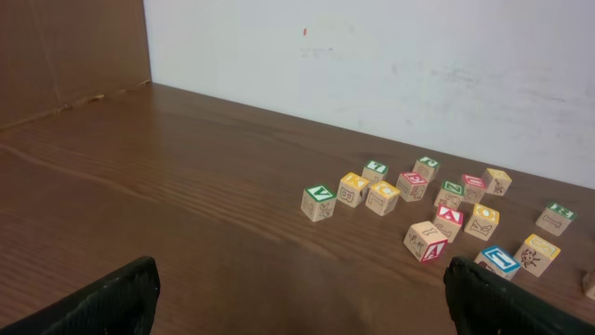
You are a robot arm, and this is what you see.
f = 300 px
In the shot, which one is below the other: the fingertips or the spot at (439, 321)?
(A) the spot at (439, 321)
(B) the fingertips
A
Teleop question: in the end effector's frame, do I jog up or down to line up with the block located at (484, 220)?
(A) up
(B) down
B
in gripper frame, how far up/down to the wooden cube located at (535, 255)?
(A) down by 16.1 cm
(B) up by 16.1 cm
A
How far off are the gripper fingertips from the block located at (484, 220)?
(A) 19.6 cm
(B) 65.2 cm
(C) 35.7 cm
C
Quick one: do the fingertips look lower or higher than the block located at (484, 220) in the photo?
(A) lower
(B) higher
A
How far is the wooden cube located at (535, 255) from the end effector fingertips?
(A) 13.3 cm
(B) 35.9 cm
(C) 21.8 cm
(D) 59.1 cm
B
